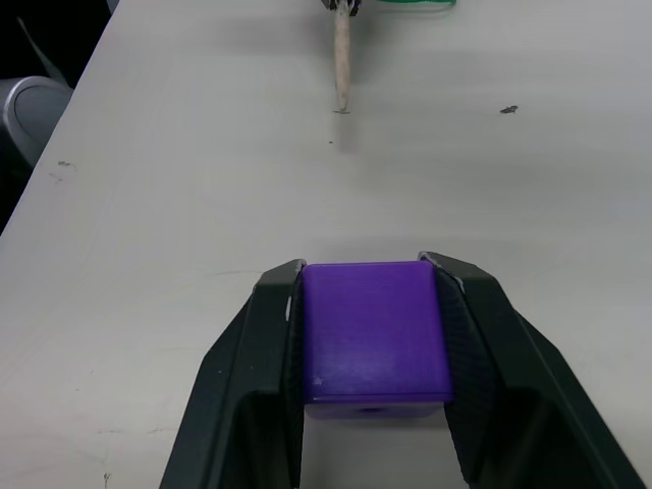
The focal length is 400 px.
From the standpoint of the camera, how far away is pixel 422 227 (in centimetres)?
12.2

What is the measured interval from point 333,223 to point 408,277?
0.045m

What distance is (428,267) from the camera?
8.5 cm

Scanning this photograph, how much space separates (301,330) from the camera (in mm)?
77

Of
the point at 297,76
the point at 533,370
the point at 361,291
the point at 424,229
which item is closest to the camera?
the point at 533,370

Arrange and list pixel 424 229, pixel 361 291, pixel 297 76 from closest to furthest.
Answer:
pixel 361 291 → pixel 424 229 → pixel 297 76

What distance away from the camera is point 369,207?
0.126 m

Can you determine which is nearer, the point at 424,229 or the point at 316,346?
the point at 316,346

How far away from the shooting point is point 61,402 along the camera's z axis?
0.333ft

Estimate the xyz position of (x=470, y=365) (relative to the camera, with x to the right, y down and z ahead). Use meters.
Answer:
(0.024, 0.021, 0.068)

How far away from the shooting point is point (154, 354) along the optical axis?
10.7 cm

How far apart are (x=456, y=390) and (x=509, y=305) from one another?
1.9cm

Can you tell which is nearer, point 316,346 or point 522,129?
point 316,346

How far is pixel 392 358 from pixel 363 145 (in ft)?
0.274

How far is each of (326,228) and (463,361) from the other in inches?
2.49

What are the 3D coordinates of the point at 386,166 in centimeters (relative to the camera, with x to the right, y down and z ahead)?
(2.0, -2.5, 13.4)

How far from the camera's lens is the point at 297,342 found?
0.072 metres

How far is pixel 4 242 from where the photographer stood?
12.6cm

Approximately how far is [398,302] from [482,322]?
0.019m

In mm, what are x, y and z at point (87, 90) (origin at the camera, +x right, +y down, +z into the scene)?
(-98, -62, 162)

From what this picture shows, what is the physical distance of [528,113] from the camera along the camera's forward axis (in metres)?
0.145

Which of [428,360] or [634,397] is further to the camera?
[634,397]

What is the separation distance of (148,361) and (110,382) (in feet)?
0.035
